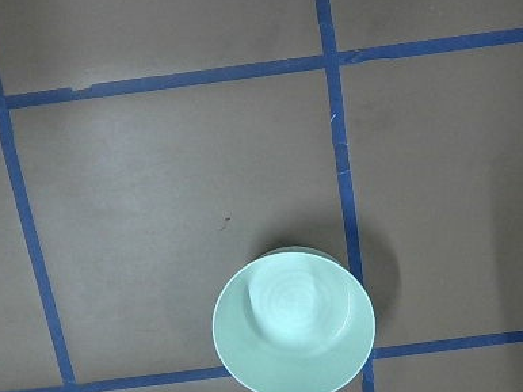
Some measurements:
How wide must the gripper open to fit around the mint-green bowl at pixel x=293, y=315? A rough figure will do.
~12 cm
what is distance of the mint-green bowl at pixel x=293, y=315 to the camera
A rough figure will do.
~50 cm
